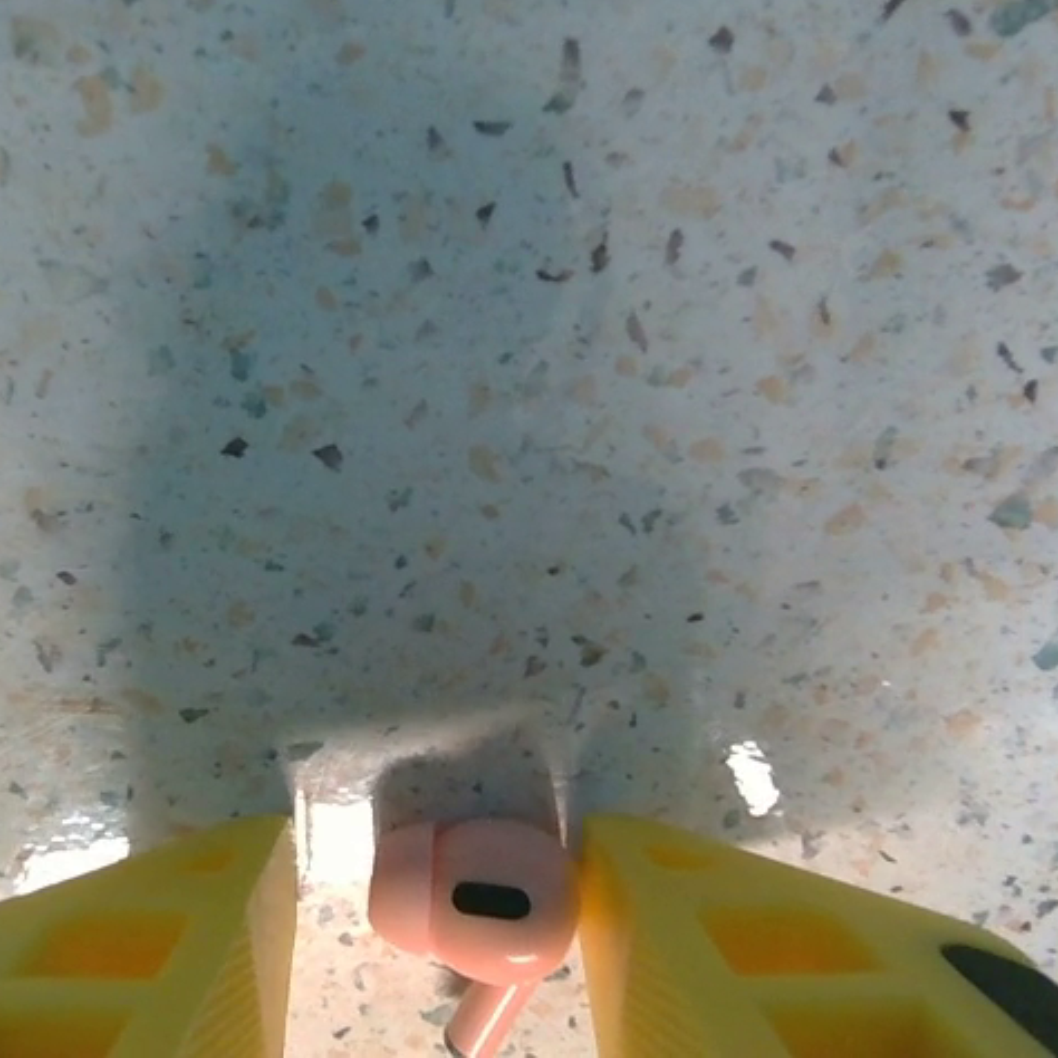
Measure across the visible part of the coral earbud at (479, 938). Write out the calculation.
Actual size ≈ 1.8 cm
Edge pixels: (385, 938), (572, 938)
Apparent size = 572 - 385 = 187 px
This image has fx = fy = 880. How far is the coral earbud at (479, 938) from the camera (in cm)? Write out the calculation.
Depth = focal length * actual size / apparent size = 880 * 1.8 / 187 = 8.5 cm
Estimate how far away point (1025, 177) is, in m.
0.074
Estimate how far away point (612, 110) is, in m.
0.071
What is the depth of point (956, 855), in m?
0.097
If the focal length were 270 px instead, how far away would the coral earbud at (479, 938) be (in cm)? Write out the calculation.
Depth = focal length * actual size / apparent size = 270 * 1.8 / 187 = 2.6 cm
